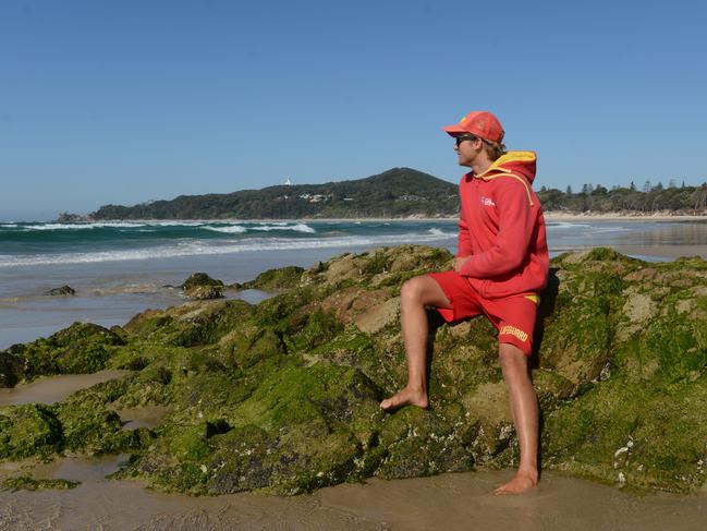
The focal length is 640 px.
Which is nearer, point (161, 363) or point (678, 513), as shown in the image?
point (678, 513)

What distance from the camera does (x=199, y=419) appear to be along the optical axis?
5314mm

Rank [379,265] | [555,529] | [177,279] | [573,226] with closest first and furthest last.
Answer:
[555,529] → [379,265] → [177,279] → [573,226]

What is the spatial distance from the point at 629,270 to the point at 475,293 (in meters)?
1.89

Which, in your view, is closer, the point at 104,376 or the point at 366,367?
the point at 366,367

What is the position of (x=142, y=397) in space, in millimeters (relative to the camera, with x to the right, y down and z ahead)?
(-2101, 1311, 6346)

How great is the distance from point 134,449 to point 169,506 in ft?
3.79

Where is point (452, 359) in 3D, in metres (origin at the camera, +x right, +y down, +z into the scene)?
(0.78, 0.74, 5.01)

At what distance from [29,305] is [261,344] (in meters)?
10.3

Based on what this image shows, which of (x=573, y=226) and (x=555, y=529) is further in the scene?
(x=573, y=226)

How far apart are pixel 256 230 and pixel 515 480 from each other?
2831 inches

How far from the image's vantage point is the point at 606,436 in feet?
14.4

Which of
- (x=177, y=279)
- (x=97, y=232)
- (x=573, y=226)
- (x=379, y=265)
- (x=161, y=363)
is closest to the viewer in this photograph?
(x=161, y=363)

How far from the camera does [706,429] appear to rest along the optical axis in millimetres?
4080

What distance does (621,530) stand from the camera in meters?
3.63

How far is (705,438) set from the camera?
405 cm

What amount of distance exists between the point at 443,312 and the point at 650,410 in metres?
1.60

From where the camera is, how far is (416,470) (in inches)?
174

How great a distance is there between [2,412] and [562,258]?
621 cm

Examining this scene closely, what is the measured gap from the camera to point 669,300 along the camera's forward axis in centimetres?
494

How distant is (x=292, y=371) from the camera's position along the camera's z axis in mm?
5200

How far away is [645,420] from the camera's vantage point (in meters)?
4.33

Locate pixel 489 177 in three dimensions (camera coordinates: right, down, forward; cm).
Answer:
(101, -65, 472)
